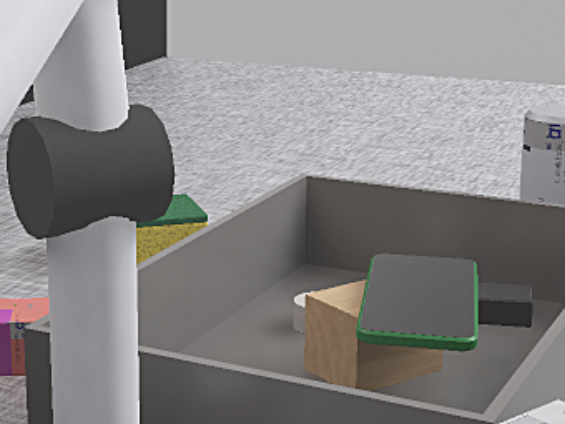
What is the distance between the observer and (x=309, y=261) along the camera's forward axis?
1.065 meters

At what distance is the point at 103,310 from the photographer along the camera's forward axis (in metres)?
0.597

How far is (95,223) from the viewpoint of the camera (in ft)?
1.919

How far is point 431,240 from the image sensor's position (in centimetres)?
101.7

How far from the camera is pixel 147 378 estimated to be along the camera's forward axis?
695 millimetres

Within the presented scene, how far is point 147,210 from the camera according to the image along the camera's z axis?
1.956 feet

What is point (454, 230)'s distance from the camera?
100.8cm

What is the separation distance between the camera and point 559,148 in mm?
983

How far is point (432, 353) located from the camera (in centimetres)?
85.5
